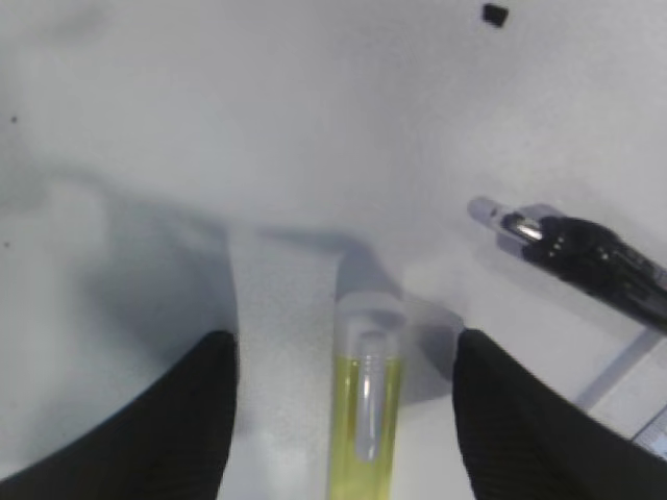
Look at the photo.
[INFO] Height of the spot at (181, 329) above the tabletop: 0.0 cm
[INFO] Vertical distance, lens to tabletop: 11.0 cm
